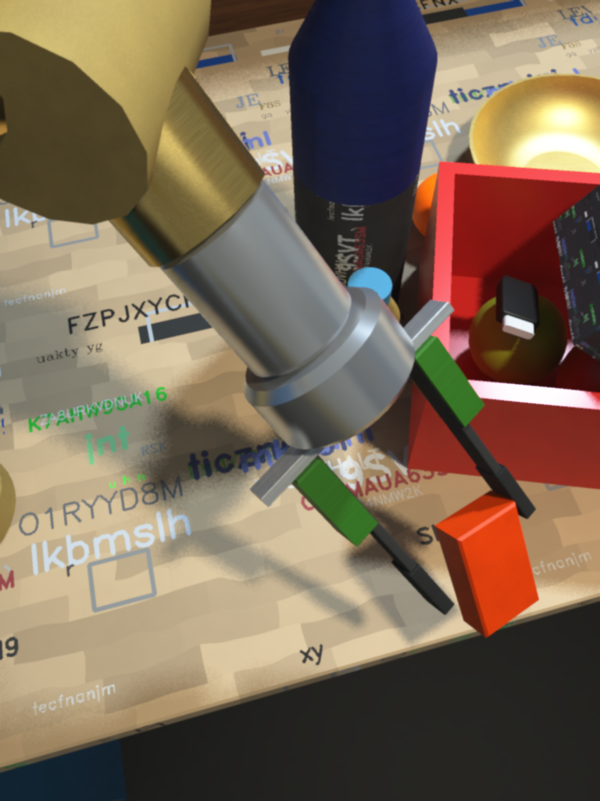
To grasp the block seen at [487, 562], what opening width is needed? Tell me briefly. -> Something like 0.043 m.
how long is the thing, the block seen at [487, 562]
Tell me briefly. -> 0.070 m.
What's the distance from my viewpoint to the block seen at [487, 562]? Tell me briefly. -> 0.366 m from the camera.
